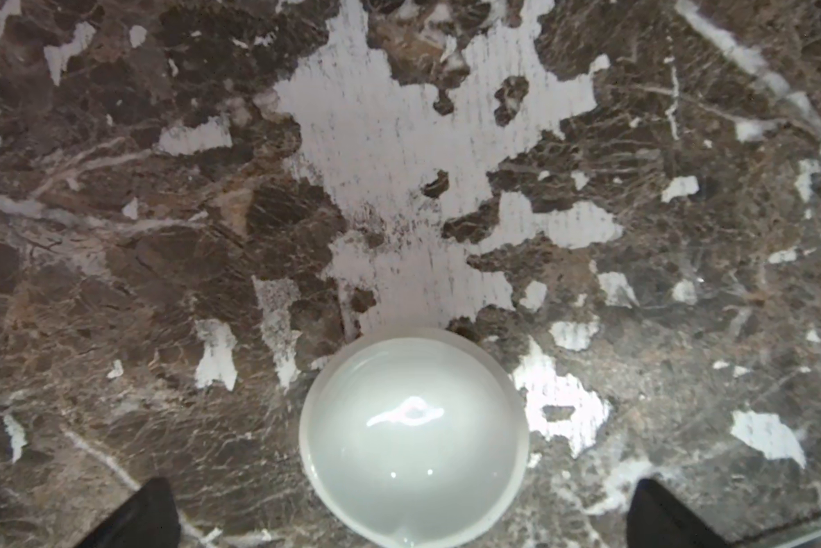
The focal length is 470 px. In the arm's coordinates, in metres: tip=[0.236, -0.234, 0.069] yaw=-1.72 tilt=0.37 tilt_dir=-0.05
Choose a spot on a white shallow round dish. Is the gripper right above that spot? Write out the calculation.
White shallow round dish: pixel (411, 426)
Where the gripper would land: (399, 407)
Error right in the picture ≈ 0.003 m
Error up in the picture ≈ -0.006 m
Picture right, in the arm's axes = (cos(yaw), sin(yaw)) = (cos(-1.72), sin(-1.72)) = (-0.149, -0.989)
Picture up, in the arm's axes = (-sin(yaw), cos(yaw)) = (0.989, -0.149)
Move = error right · picture right + error up · picture up = 0.003 · (-0.149, -0.989) + (-0.006) · (0.989, -0.149) = (-0.006, -0.002) m
New position = tip + move = (0.236, -0.234) + (-0.006, -0.002) = (0.230, -0.236) m
Distance to move = √((-0.006)² + (-0.002)²) = 0.006 m
Lined up (within 0.02 m)? 0.006 < 0.02, so yes
